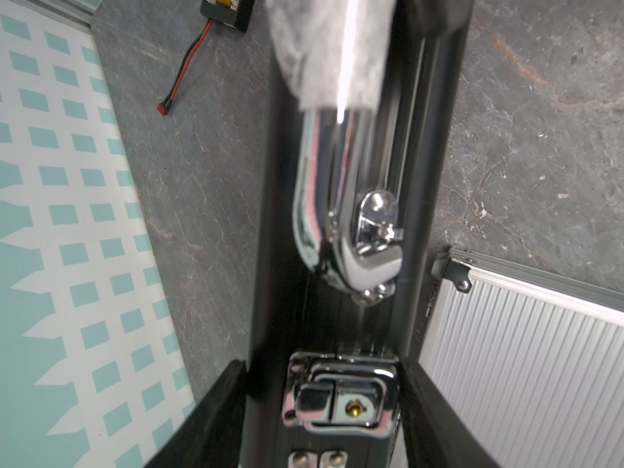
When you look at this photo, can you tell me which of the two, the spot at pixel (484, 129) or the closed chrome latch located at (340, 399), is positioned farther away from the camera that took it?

the spot at pixel (484, 129)

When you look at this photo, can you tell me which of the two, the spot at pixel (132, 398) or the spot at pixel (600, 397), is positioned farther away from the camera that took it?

the spot at pixel (132, 398)

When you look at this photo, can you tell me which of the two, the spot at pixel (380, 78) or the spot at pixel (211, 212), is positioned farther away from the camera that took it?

the spot at pixel (211, 212)

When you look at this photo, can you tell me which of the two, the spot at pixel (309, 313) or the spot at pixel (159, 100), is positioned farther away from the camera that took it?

the spot at pixel (159, 100)

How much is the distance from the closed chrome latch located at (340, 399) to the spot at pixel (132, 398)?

49.4 centimeters

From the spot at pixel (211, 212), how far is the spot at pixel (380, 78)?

38.1 centimeters

